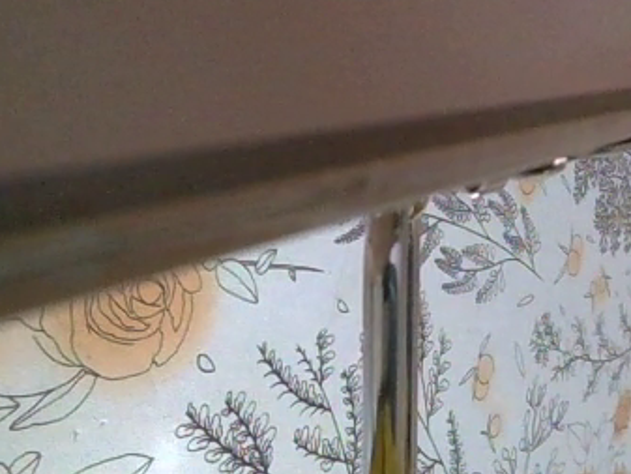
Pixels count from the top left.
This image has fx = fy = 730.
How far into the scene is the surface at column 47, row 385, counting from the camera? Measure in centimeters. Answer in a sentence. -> Along the camera's viewing axis, the surface at column 47, row 385 is 11.2 centimeters out.
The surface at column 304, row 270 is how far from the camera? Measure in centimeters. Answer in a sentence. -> Relative to the camera, the surface at column 304, row 270 sits at a depth of 15.0 centimeters.
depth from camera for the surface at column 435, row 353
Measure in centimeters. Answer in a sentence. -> From the lens, the surface at column 435, row 353 is about 18.8 centimeters away.
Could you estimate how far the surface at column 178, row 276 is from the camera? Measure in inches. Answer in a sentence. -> The depth of the surface at column 178, row 276 is 5.1 inches.
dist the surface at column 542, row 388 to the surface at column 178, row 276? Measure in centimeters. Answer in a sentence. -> The estimated distance from the surface at column 178, row 276 to the surface at column 542, row 388 is 15.4 centimeters.
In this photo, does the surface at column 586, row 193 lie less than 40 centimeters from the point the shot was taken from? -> yes
